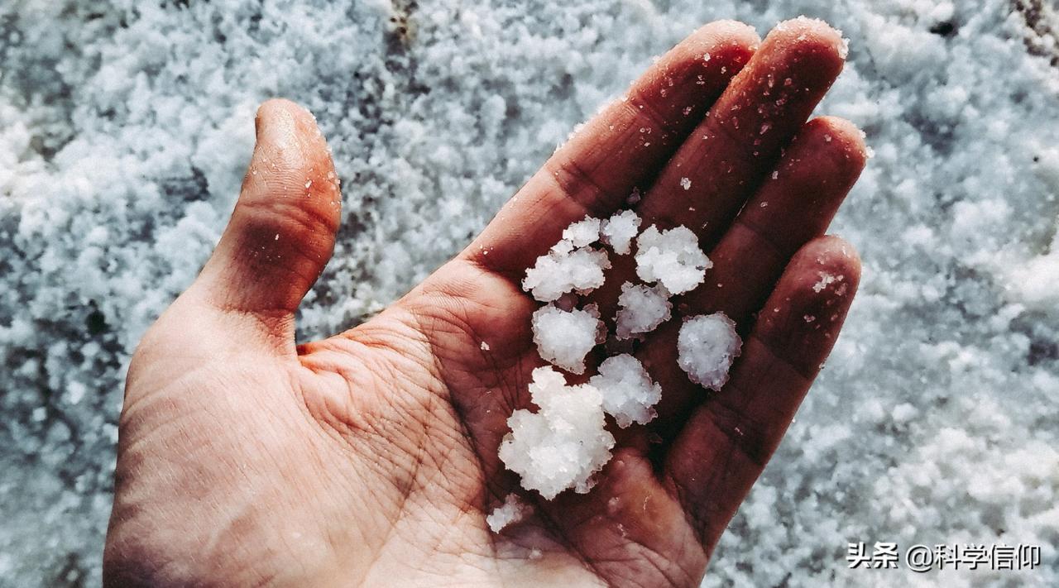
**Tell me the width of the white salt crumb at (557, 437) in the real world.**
2.4 cm

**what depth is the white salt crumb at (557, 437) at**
23.7 cm

